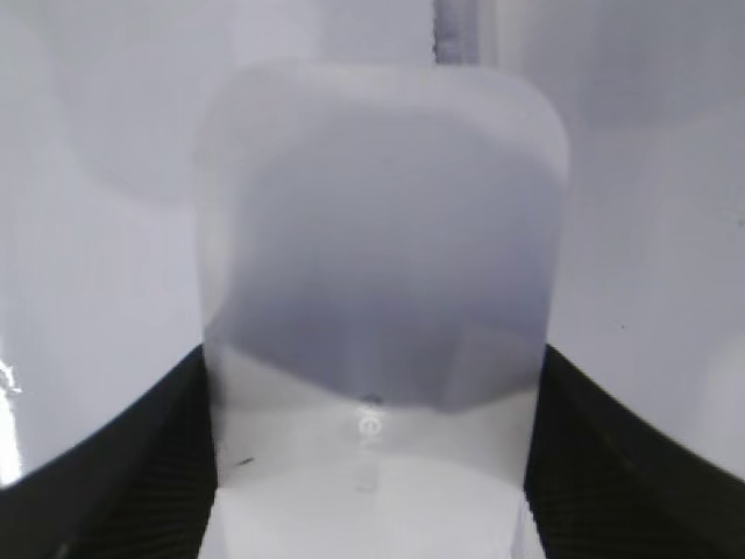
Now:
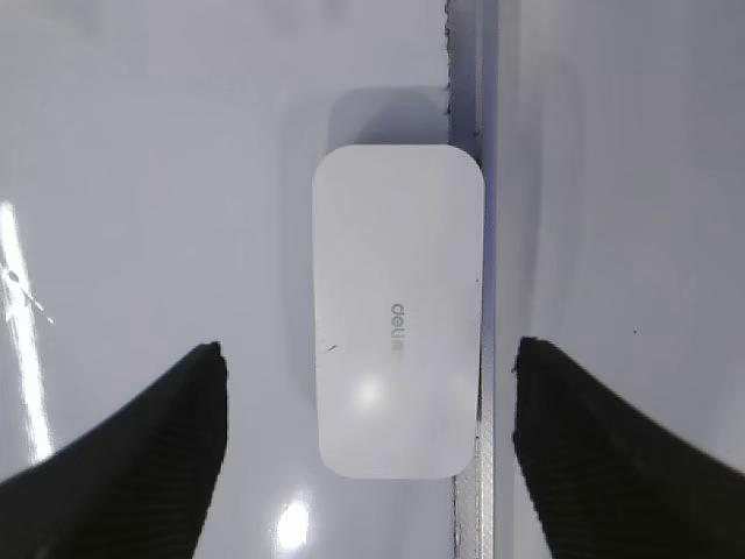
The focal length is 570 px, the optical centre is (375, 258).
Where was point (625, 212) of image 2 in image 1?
[600, 216]
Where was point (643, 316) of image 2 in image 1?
[624, 309]
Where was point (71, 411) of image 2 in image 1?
hidden
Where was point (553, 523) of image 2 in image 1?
on the gripper
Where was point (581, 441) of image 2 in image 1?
on the gripper
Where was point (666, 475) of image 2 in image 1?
on the gripper
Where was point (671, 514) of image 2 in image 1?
on the gripper
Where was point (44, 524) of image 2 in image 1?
on the gripper
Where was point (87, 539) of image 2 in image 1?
on the gripper
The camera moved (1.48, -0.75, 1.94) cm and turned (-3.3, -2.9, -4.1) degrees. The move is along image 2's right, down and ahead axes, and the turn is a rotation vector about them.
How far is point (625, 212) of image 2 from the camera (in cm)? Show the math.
Match in image 1: (600, 216)
Lens distortion: small
Without the rotation = (600, 216) rotated by (3.3, 2.9, 4.1) degrees = (639, 199)
Disparity in x = 639 - 625 = 14 px
Pixels from centre = 639 - 375 = 264 px
Depth = (focal length * move right - pixels from centre * move ahead) / disparity = (570 * 1.48 - 264 * 1.94) / 14 = (843.6 - 512.16) / 14 = 331.44 / 14 = 23.7 cm
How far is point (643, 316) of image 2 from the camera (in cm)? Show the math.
Match in image 1: (624, 309)
Lens distortion: small
Without the rotation = (624, 309) rotated by (3.3, 2.9, 4.1) degrees = (655, 296)
Disparity in y = 296 - 316 = -20 px
Pixels from centre = 296 - 258 = 38 px
Depth = (focal length * move down - pixels from centre * move ahead) / disparity = (570 * (-0.75) - 38 * 1.94) / (-20) = (-427.5 - 73.72) / (-20) = -501.22 / (-20) = 25.1 cm
